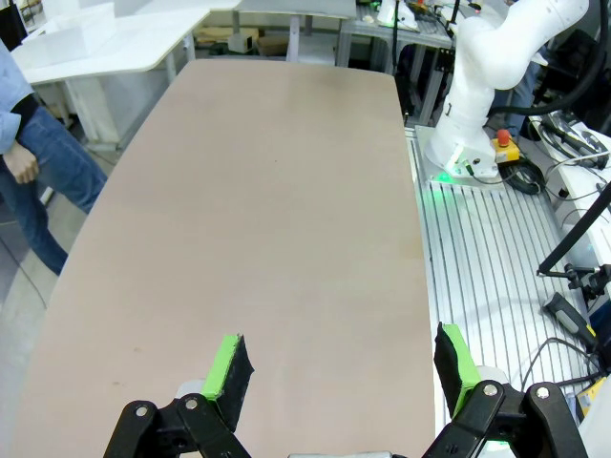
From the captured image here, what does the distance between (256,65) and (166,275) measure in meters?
0.685

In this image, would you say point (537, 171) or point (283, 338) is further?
point (537, 171)

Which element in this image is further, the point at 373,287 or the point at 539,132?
the point at 539,132

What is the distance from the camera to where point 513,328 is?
2.021 ft

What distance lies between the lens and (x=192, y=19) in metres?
1.210

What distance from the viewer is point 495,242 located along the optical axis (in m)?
0.751

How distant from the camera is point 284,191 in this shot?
2.005 feet

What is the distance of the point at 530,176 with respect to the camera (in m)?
0.901

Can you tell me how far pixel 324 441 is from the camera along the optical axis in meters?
0.372

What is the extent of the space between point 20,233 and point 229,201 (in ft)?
6.038

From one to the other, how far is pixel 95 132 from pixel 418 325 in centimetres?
225.5

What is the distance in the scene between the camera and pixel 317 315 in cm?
47.5

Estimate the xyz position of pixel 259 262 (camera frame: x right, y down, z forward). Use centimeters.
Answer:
(-7.1, 4.2, 52.1)

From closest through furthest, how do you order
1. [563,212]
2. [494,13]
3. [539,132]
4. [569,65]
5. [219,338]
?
[219,338], [494,13], [563,212], [539,132], [569,65]

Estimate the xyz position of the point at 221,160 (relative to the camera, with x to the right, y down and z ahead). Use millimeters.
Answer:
(-164, -146, 650)

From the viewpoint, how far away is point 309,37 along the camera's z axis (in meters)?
2.081

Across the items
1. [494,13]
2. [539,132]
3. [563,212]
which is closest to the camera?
[494,13]

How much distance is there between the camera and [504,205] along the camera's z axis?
829mm

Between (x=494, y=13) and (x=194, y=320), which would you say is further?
(x=494, y=13)

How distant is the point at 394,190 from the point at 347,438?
0.437 meters

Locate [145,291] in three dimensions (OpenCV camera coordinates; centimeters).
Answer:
(-24.1, 8.4, 47.7)

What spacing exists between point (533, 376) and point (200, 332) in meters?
0.632

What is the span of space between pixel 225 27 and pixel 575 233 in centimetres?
358.8
